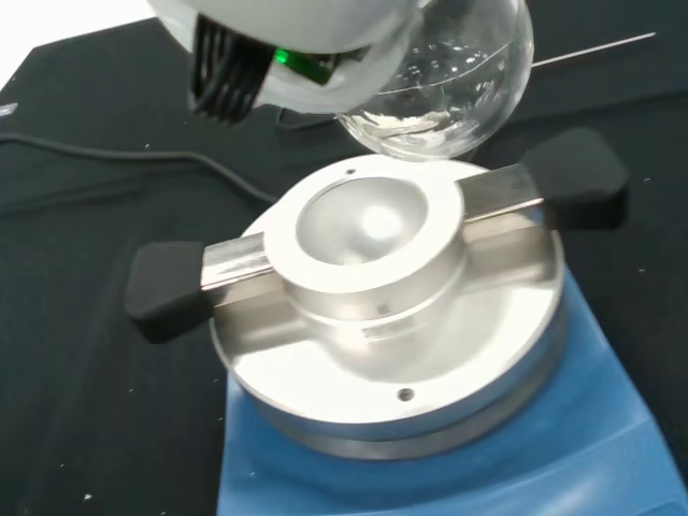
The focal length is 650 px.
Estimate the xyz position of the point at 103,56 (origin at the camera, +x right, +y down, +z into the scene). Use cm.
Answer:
(-26.2, -21.8, 71.3)

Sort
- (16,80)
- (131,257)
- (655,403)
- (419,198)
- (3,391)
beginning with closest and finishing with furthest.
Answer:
(419,198) < (655,403) < (3,391) < (131,257) < (16,80)

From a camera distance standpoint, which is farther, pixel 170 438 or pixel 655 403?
pixel 170 438

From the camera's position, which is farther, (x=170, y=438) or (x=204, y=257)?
(x=170, y=438)

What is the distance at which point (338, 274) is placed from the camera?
231 mm

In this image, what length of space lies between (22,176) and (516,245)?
0.474m

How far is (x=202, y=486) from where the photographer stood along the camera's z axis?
32.4 centimetres

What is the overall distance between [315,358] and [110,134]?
0.427 meters

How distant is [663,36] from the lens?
0.501m

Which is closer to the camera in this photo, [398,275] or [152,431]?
[398,275]

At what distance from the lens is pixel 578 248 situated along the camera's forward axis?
1.226 ft

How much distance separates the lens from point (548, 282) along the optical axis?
0.240 m

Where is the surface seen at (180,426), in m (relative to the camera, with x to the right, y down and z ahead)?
(-0.089, 0.089, 0.353)

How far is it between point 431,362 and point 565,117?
11.62 inches

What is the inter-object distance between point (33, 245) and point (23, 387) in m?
0.138

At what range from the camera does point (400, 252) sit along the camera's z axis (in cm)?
23.1

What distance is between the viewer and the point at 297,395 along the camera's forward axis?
0.232 meters

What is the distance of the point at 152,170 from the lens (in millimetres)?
534

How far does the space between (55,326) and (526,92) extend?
14.52 inches

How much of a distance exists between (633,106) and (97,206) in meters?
0.400

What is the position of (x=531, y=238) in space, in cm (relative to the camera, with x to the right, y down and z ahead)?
(7.1, -0.8, 25.4)

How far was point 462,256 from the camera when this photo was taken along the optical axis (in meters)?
0.244

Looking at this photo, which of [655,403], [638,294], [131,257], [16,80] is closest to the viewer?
[655,403]
